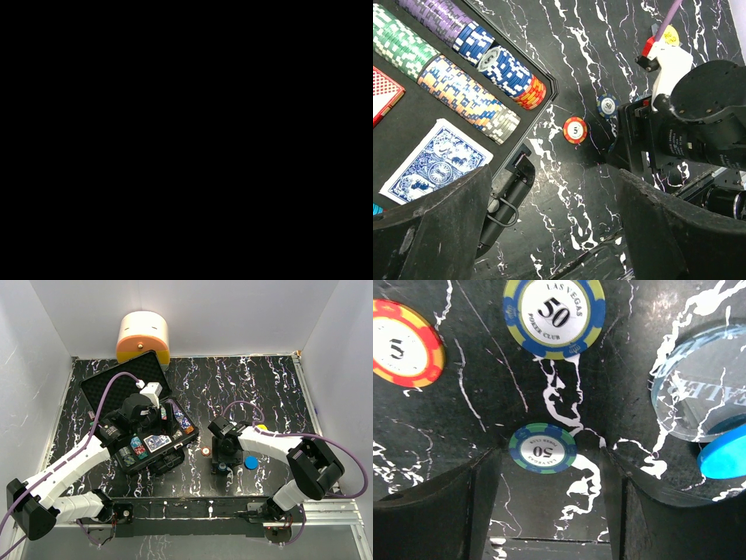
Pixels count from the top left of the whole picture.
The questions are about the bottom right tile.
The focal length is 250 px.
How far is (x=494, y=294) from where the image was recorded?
0.322 feet

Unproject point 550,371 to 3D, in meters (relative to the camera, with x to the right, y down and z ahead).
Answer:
(-0.005, -0.023, 0.118)

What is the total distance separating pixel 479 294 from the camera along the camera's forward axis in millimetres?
99

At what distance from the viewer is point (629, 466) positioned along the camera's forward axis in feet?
0.356

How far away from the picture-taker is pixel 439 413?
13.9 cm

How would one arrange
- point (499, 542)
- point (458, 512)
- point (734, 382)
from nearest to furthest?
1. point (458, 512)
2. point (734, 382)
3. point (499, 542)

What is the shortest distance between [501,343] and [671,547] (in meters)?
0.097

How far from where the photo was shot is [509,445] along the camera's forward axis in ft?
0.490

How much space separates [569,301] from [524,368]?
0.036m

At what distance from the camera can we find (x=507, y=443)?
15.0 centimetres

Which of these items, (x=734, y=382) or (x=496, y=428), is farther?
(x=496, y=428)

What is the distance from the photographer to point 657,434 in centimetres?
13.9

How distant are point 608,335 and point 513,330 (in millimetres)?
39

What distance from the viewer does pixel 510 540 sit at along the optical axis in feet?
0.768

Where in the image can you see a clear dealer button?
[722,379]

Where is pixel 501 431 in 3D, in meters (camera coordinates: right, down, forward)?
(-0.033, 0.006, 0.144)

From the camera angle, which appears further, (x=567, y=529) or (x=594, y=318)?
(x=567, y=529)

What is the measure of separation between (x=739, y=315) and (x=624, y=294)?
0.047 meters
